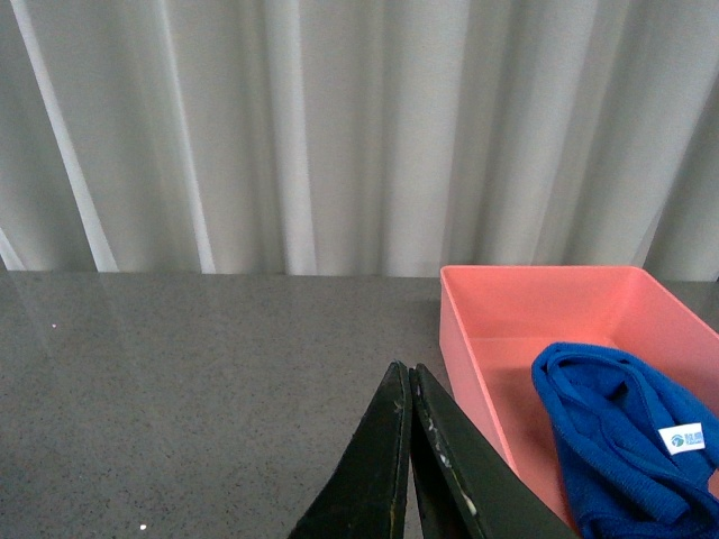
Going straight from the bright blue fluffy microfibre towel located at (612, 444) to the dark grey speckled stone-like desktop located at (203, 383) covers 39.8 cm.
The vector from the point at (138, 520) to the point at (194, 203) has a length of 41.1 cm.
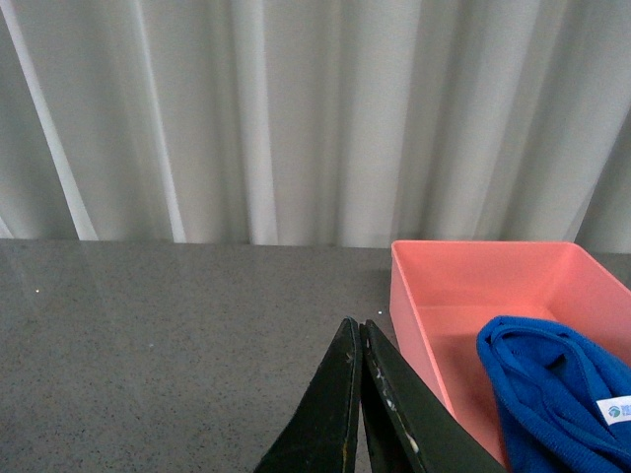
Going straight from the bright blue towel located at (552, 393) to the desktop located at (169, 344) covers 40.9 cm.
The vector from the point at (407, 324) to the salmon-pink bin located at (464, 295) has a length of 16.4 cm.
